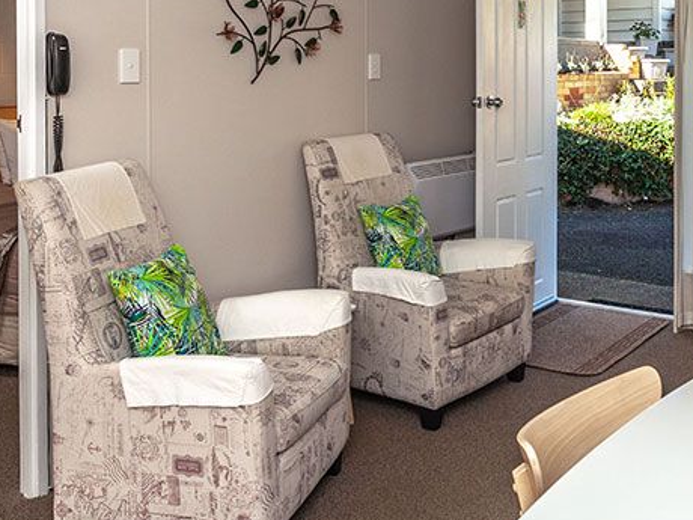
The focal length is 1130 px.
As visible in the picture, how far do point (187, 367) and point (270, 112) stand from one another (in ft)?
5.68

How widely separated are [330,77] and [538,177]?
169cm

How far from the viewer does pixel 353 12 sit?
4.85 m

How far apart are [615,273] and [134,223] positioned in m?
4.93

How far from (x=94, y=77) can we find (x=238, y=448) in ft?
4.68

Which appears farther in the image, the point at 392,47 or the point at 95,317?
the point at 392,47

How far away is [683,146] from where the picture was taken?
552 centimetres

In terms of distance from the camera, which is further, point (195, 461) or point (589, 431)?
point (195, 461)

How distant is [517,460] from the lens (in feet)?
12.2

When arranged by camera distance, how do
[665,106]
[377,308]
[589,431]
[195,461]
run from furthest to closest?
[665,106], [377,308], [195,461], [589,431]

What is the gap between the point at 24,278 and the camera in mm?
3594

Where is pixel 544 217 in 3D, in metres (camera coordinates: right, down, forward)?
(1.09, -0.23, 6.13)

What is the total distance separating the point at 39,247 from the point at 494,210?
111 inches

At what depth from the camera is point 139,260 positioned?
3445 millimetres

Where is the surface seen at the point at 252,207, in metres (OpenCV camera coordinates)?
(-0.35, -0.20, 4.40)

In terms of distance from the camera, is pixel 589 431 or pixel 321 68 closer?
pixel 589 431

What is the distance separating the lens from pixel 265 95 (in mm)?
4413

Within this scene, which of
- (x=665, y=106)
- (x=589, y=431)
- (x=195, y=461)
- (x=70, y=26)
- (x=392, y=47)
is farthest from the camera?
(x=665, y=106)

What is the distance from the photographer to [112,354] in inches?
126

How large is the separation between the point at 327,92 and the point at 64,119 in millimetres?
1386

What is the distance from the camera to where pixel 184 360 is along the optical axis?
2.95 meters

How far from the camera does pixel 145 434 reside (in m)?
3.01

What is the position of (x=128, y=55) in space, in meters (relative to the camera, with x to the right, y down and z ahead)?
(-0.70, -0.67, 3.82)
